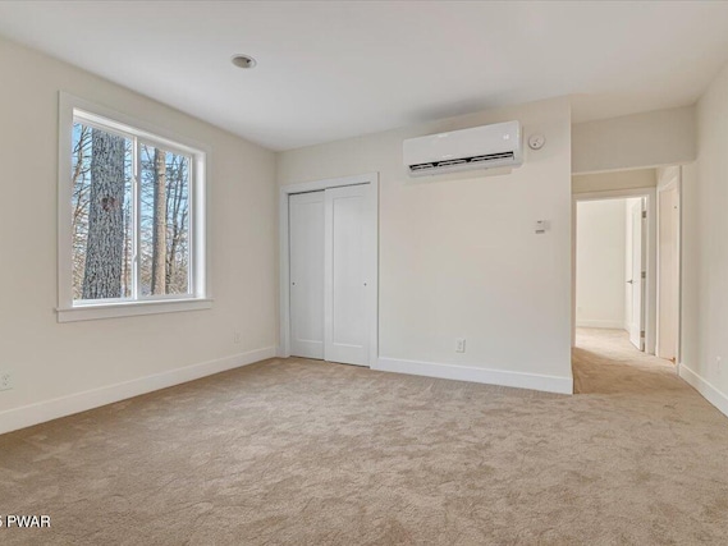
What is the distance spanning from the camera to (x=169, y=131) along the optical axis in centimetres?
354

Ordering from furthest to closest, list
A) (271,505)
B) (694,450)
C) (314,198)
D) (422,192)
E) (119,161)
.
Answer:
(314,198) → (422,192) → (119,161) → (694,450) → (271,505)

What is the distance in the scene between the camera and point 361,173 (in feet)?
14.0

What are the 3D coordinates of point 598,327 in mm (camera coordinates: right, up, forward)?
(4562, -1072, 7522)

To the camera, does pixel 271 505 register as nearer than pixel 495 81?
Yes

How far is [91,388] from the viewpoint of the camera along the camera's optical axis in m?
2.93

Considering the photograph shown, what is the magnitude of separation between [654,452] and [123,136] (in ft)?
14.6

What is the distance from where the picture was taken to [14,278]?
2.53 metres

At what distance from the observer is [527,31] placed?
242cm

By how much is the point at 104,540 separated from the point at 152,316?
7.24 feet

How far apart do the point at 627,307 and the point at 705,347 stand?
427 centimetres

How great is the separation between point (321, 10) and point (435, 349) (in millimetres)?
2975

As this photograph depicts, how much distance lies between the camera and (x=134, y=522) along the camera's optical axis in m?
1.58

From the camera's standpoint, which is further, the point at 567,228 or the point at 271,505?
the point at 567,228

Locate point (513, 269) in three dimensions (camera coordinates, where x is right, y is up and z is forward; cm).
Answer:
(137, 3, 353)

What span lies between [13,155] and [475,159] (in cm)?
345

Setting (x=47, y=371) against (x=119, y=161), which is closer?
(x=47, y=371)

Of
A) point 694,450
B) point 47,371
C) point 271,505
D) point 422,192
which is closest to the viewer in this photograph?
point 271,505

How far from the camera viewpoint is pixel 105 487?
184 cm

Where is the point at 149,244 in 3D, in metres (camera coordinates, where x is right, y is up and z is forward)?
(-1.95, 0.25, 3.49)

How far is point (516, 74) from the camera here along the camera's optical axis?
9.67 feet

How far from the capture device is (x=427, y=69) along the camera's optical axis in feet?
9.43

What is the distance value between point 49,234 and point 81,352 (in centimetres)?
88
